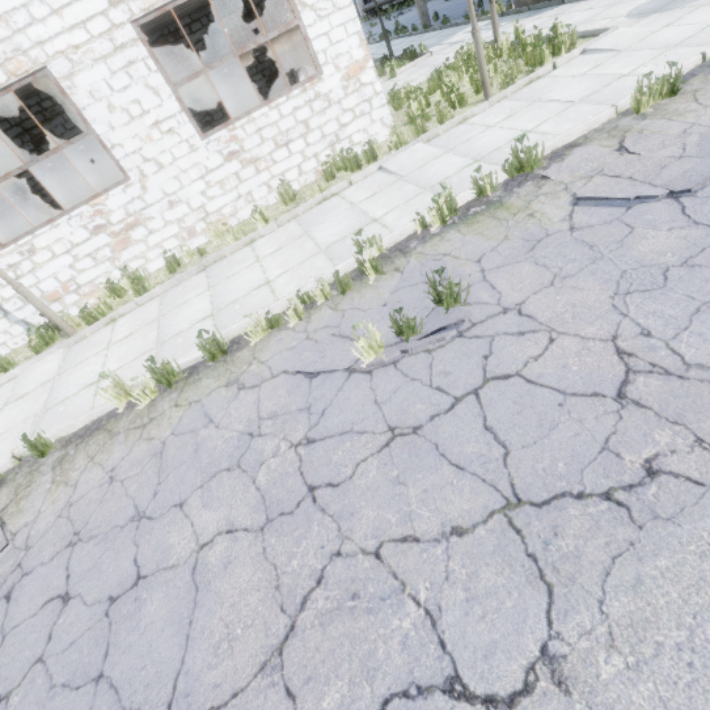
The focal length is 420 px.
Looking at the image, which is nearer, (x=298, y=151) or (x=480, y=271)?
(x=480, y=271)

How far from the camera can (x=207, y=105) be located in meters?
15.7

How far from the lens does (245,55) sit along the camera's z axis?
15.2 metres

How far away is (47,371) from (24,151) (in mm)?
12048

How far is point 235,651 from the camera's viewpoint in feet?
9.44

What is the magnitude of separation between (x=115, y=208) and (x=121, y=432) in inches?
217

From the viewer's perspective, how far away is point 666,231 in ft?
12.9

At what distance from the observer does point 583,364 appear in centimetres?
330

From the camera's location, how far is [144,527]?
3985 mm

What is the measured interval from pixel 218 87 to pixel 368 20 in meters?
36.1

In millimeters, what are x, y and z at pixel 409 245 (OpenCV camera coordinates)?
(753, -1522, 5686)

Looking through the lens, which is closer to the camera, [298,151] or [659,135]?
[659,135]

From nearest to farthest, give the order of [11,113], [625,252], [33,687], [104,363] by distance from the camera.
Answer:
1. [33,687]
2. [625,252]
3. [104,363]
4. [11,113]

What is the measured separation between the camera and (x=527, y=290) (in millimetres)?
4138

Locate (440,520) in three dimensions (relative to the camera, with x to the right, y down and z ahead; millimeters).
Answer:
(585, 1115, 2913)

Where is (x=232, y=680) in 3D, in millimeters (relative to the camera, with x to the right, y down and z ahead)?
(-765, 2028, 2760)

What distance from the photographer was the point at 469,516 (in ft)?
9.36

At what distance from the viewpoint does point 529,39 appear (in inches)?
392

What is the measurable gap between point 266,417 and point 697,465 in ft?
11.4

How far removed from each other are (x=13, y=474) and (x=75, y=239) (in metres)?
5.11

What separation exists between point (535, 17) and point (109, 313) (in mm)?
15094

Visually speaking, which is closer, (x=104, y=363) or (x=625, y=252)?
(x=625, y=252)

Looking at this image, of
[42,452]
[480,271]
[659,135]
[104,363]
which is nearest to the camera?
[480,271]
